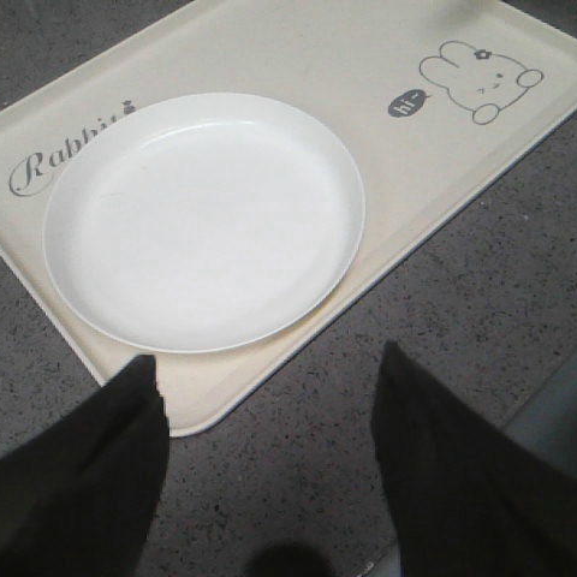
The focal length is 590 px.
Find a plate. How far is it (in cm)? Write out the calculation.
Location: (206, 221)
Edges: (45, 222), (363, 222)
Size in the image = 363 - 45 = 318 px
Actual size ≈ 18.3 cm
Depth = focal length * actual size / size in the image = 590 * 18.3 / 318 = 34.0 cm
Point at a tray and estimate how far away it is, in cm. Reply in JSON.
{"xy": [438, 93], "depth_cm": 40.1}
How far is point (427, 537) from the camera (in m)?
0.093
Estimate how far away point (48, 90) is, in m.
0.415
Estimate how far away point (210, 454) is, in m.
0.282
